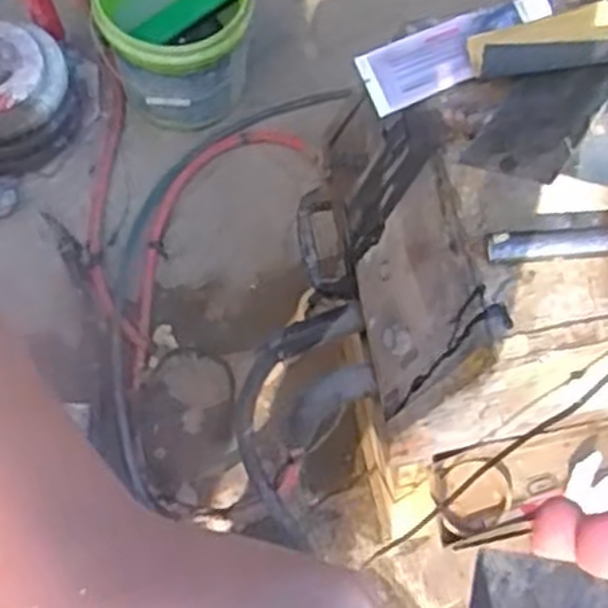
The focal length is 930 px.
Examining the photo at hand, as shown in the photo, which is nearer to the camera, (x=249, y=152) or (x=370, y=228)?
(x=370, y=228)

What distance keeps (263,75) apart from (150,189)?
12.43 inches

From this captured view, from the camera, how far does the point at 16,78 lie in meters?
1.53

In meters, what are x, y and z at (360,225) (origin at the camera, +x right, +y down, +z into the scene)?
(0.062, -0.084, 1.000)

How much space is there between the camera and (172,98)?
1614 millimetres

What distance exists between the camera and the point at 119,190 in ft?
5.54

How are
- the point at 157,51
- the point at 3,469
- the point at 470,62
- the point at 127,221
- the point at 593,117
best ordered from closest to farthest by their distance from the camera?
1. the point at 3,469
2. the point at 593,117
3. the point at 470,62
4. the point at 157,51
5. the point at 127,221

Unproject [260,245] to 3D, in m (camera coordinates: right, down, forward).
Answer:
(-0.075, -0.101, 1.621)

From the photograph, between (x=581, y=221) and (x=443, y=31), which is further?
(x=443, y=31)

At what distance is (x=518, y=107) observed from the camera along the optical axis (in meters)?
0.83

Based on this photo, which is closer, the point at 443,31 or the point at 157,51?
the point at 443,31

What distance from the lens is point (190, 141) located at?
67.76 inches

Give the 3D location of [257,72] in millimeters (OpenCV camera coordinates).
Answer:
(-87, -439, 1780)

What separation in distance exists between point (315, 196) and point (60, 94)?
639mm

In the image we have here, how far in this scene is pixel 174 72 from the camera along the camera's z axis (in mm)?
1550

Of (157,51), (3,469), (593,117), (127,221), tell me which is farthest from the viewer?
(127,221)

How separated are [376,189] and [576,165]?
0.23 metres

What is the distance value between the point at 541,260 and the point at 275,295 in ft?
2.66

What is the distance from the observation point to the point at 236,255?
5.326 ft

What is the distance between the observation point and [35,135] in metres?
1.59

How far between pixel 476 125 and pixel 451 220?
0.299 feet

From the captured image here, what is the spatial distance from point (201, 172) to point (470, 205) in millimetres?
933

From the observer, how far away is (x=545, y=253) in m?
0.80
